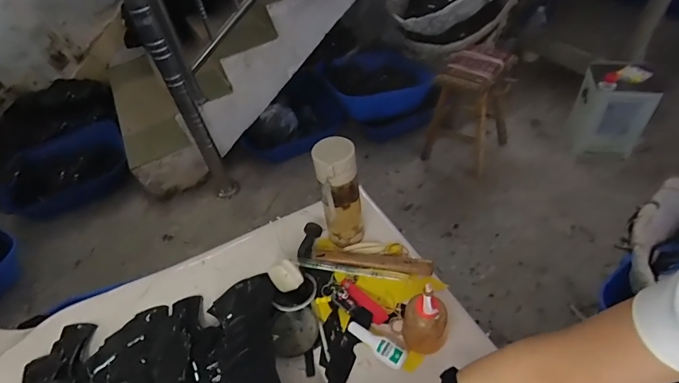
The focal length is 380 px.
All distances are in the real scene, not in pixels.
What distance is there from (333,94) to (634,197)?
126.1 centimetres

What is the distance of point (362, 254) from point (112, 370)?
0.425 meters

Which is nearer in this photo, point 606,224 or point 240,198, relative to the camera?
point 606,224

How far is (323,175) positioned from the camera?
0.592 meters

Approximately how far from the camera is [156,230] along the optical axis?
1656 mm

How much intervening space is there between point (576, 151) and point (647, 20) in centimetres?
53.8

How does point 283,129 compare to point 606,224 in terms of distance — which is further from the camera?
point 283,129

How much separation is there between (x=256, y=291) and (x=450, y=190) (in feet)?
3.792

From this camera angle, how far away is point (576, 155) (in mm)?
1662

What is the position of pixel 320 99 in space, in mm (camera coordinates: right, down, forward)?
(-90, -437, 1822)

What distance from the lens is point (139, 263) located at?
1572 millimetres

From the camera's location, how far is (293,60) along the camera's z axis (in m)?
1.741

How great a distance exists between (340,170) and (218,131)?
1.242m

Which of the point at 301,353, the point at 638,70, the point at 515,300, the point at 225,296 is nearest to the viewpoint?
the point at 301,353

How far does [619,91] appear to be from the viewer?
1.394 m

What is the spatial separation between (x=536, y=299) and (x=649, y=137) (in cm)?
88.5

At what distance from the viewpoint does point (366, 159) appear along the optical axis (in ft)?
5.963

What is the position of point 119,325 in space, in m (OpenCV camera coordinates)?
(-0.372, 0.227, 0.651)

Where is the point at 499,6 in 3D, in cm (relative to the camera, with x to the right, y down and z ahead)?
(71.0, -81.7, 170.6)

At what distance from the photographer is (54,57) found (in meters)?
2.157

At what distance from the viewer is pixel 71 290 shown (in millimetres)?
1496

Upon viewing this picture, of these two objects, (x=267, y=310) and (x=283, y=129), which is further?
(x=283, y=129)

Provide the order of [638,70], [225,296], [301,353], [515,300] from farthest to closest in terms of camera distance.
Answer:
[638,70], [515,300], [225,296], [301,353]
